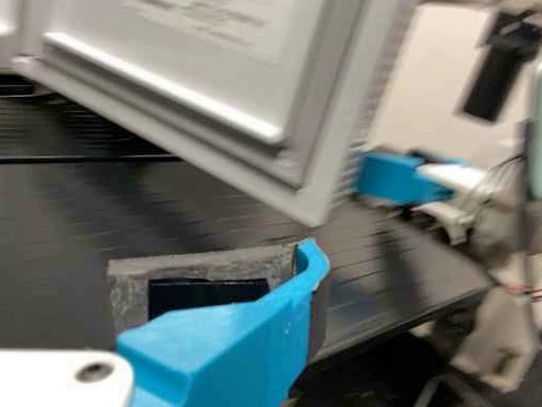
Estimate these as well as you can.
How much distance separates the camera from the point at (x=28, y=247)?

Somewhere near 0.266 m.

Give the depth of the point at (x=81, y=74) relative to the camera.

Approximately 0.415 m.

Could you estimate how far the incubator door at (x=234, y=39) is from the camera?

Its depth is about 0.311 m.

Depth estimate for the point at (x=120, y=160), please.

The camera is 0.425 m from the point at (x=120, y=160).

